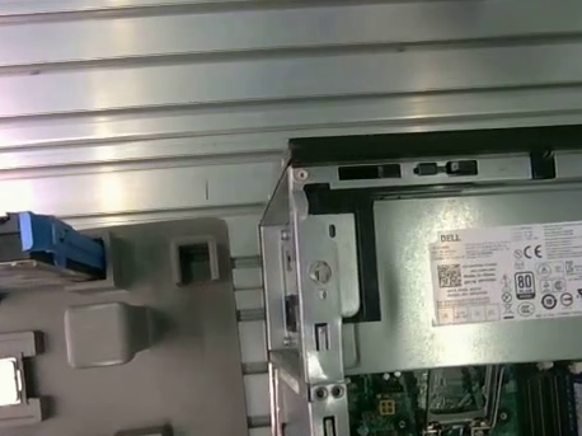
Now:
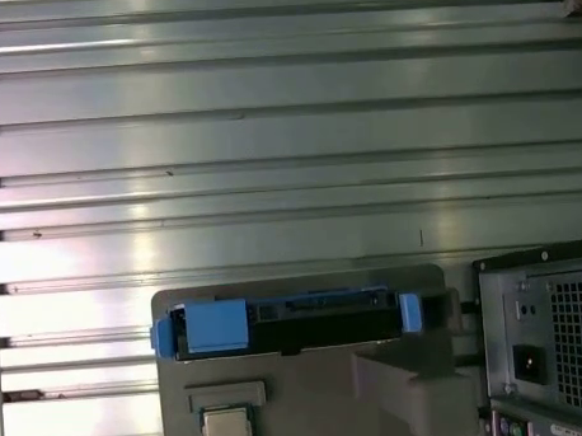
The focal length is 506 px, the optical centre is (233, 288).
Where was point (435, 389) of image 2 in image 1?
[80, 314]
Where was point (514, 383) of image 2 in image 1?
[289, 336]
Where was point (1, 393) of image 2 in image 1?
out of view
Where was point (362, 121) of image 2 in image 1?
[151, 76]
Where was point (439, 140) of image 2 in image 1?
[228, 94]
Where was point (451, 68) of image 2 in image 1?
[243, 22]
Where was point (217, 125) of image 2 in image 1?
[6, 80]
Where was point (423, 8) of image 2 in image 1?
out of view
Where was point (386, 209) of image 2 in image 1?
[173, 163]
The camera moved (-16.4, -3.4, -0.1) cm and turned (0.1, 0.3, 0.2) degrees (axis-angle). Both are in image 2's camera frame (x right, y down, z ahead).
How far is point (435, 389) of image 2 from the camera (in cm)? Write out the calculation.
Match in image 1: (80, 314)
Lens distortion: small
Corrected for the turn = (80, 314) rotated by (-0.1, -0.3, -0.2) degrees = (77, 315)
Parallax in x = 77 - 435 = -358 px
Pixels from centre = 77 - 233 = -156 px
Depth = (focal length * move right - pixels from centre * move ahead) / parallax = (506 * (-16.4) - (-156) * (-0.1)) / (-358) = (-8298.4 - 15.6) / (-358) = -8314 / (-358) = 23.2 cm
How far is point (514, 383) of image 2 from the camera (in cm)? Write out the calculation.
Match in image 1: (289, 336)
Lens distortion: small
Corrected for the turn = (289, 336) rotated by (-0.1, -0.3, -0.2) degrees = (286, 337)
Parallax in x = 286 - 514 = -228 px
Pixels from centre = 286 - 233 = 53 px
Depth = (focal length * move right - pixels from centre * move ahead) / parallax = (506 * (-16.4) - 53 * (-0.1)) / (-228) = (-8298.4 - (-5.3)) / (-228) = -8293.1 / (-228) = 36.4 cm
